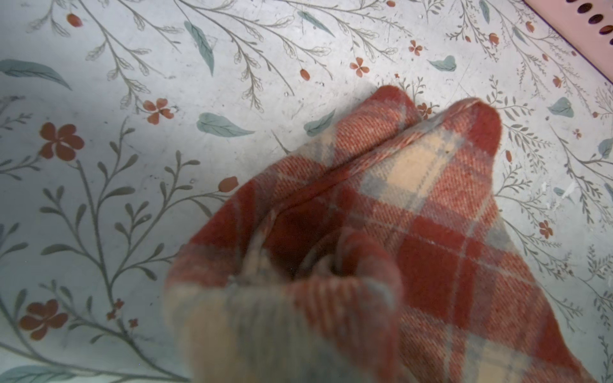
Measure how far the spot at pixel [451, 270] and the spot at pixel [413, 274] are from each other.
A) 0.027 m
B) 0.009 m
C) 0.016 m
D) 0.046 m
A

From where the camera is, is the spot at pixel [511, 261] the more distant one compared to the spot at pixel [375, 17]?
A) No
B) Yes
A

How far is the spot at pixel [512, 132] from where the picture was taken?
A) 1.353 m
B) 0.180 m
C) 0.353 m
D) 0.691 m
B

what depth is the spot at pixel [407, 244] at
A) 0.130 m
B) 0.062 m
A

So how far is the spot at pixel [375, 17] from the spot at pixel [512, 132]?
A) 0.144 m
B) 0.613 m
C) 1.264 m
D) 0.298 m
A

How far does the spot at pixel [522, 287] lie from the point of view of this shot?
A) 0.029 m
B) 0.049 m
C) 0.083 m
D) 0.140 m
D

What's the z-distance of the spot at pixel [451, 270] from the camera?
A) 0.262 m
B) 0.134 m
C) 0.069 m
B

